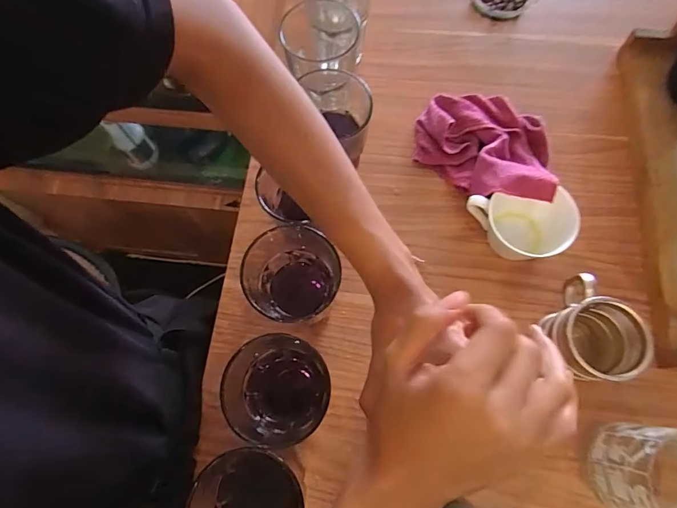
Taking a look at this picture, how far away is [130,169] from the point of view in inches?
42.79

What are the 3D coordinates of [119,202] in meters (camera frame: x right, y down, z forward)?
(-0.580, -0.135, 1.101)

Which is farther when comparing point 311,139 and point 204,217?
point 204,217

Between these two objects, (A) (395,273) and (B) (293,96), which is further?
(A) (395,273)

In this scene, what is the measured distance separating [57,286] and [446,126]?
446mm

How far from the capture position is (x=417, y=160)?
0.538 metres

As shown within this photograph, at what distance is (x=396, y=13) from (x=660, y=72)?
365 millimetres

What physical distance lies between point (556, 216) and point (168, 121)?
0.715 metres

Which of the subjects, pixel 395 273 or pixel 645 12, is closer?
pixel 395 273

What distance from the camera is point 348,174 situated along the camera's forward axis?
32.1 centimetres

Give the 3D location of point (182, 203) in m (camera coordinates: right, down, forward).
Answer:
(-0.406, -0.131, 1.082)

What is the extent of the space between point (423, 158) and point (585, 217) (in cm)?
20.8

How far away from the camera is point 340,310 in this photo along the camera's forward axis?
483mm

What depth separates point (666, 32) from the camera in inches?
21.25

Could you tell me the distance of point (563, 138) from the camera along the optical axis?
0.548 m

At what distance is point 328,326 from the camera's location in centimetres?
47.7

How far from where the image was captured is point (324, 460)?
0.431 metres

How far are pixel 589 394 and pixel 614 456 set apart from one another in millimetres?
90

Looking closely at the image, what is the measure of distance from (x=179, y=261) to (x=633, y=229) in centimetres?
140.8

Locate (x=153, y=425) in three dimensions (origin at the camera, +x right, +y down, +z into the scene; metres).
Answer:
(-0.154, 0.143, 0.346)

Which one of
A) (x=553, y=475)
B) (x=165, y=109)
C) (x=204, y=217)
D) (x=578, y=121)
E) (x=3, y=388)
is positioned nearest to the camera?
(x=3, y=388)

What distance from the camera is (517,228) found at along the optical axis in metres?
0.480

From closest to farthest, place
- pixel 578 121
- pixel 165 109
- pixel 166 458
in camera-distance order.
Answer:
pixel 166 458 → pixel 578 121 → pixel 165 109
